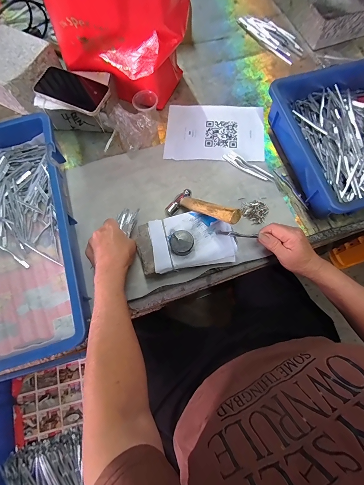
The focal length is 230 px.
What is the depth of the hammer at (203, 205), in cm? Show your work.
Opposite edges: (168, 205), (242, 214)
True size parallel to the image plane ≈ 12.8 cm
Apparent size = √((242 − 168)² + (214 − 205)²) = 75 px
Depth = focal length × true size / apparent size = 230 × 12.8 / 75 = 39.3 cm
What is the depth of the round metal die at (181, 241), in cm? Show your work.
Opposite edges: (181, 229), (181, 256)
True size parallel to the image plane ≈ 4.3 cm
Apparent size = 256 − 229 = 27 px
Depth = focal length × true size / apparent size = 230 × 4.3 / 27 = 36.6 cm
